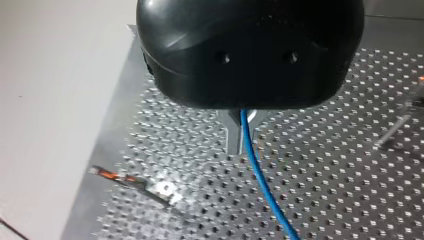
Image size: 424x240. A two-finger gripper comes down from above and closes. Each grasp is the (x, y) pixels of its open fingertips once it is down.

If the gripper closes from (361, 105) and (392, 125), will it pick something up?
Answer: No

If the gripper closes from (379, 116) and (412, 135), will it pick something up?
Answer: Yes

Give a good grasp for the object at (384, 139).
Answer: [[382, 122], [403, 137]]

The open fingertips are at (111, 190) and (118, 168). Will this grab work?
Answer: Yes

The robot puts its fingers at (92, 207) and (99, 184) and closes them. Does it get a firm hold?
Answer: No

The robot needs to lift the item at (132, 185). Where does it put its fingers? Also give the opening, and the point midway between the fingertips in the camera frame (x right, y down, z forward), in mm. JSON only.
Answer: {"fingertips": [[112, 195], [124, 166]], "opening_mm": 30, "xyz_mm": [-94, 53, 299]}

